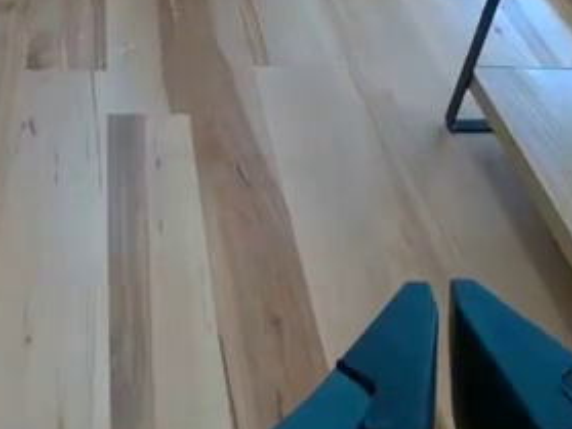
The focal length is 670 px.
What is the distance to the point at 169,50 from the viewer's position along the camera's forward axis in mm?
436

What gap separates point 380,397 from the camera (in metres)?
0.067

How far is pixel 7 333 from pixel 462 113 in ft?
0.950

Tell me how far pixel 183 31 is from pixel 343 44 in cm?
10.9

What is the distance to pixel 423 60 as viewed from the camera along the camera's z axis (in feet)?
1.539

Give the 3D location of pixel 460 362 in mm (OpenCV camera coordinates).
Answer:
(23, 19, 86)

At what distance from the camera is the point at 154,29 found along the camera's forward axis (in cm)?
44.8

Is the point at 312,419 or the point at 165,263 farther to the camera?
the point at 165,263

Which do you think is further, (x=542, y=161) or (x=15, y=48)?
(x=15, y=48)

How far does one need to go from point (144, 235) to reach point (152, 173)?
4.2 cm

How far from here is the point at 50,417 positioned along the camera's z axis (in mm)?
263

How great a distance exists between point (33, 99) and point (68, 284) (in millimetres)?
131

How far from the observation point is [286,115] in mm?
405

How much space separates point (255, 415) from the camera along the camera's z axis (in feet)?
0.891

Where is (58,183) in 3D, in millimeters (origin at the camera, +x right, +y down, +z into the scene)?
(-110, -15, 345)

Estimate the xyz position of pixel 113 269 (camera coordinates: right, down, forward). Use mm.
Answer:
(-76, 25, 313)

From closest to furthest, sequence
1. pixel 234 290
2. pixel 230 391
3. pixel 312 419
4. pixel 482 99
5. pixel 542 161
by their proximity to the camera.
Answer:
pixel 312 419, pixel 230 391, pixel 234 290, pixel 542 161, pixel 482 99

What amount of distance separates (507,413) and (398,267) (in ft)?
0.883

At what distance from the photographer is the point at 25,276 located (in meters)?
0.306

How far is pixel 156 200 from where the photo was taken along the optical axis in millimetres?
345

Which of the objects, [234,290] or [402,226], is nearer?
[234,290]

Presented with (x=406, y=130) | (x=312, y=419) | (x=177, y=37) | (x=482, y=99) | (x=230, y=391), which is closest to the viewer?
(x=312, y=419)

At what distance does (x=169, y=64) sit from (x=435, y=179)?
17.9 centimetres
